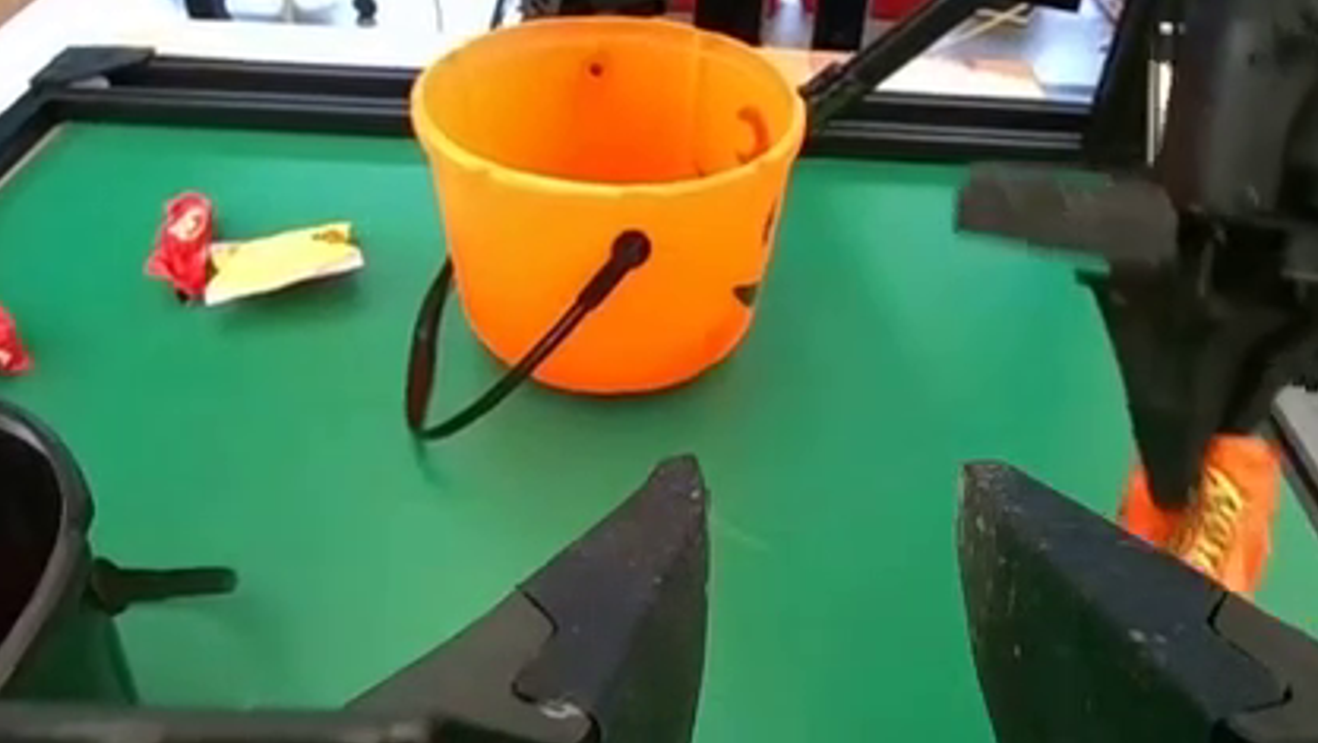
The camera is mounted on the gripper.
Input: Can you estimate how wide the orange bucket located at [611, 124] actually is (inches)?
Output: 5.8 inches.
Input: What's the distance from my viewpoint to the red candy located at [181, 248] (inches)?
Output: 21.7 inches.
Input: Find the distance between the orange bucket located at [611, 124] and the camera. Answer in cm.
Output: 56.3 centimetres.
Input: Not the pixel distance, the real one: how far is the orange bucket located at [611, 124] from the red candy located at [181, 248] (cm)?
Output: 24.3 centimetres.
